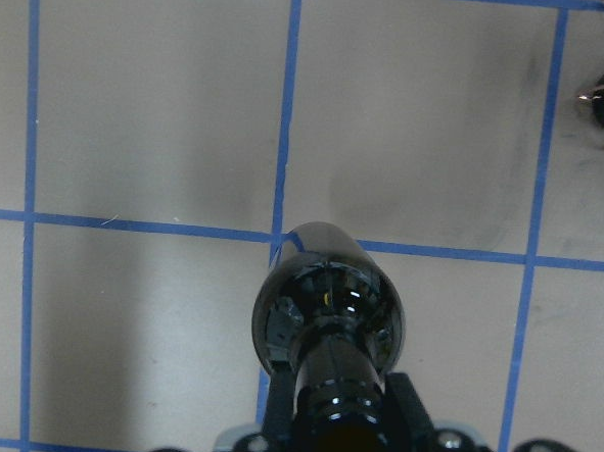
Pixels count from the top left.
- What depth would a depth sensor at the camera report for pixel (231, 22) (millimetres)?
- The camera is 435 mm from pixel (231, 22).
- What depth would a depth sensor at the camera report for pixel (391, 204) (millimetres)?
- The camera is 448 mm from pixel (391, 204).
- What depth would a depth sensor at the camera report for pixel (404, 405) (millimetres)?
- The camera is 134 mm from pixel (404, 405).
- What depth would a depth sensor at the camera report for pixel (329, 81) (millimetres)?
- The camera is 438 mm from pixel (329, 81).
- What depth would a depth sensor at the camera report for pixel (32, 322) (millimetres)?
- The camera is 473 mm from pixel (32, 322).
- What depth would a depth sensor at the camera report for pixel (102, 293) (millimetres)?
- The camera is 467 mm from pixel (102, 293).
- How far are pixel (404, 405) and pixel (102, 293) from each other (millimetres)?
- Close to 402 mm.
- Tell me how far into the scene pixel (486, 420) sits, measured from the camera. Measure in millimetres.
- 468 mm from the camera.
